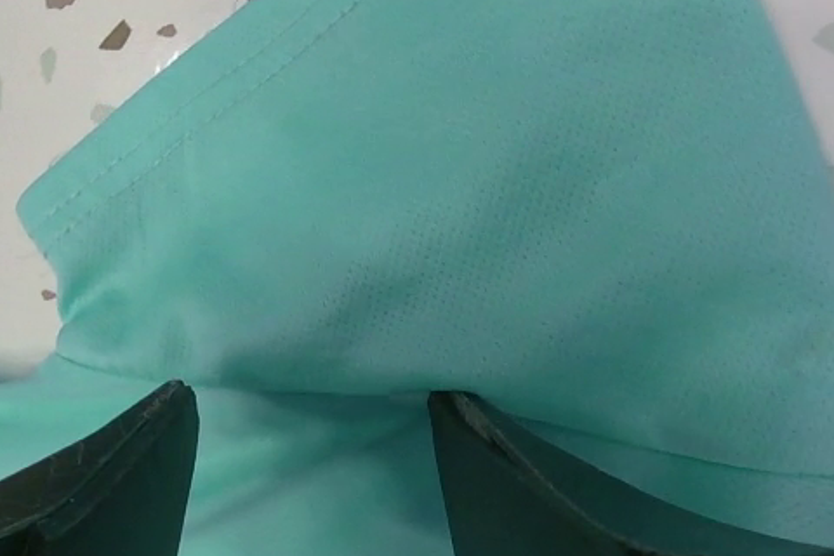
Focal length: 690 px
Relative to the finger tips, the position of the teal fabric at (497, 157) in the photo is higher.
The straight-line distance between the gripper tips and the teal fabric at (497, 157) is 0.062 metres.
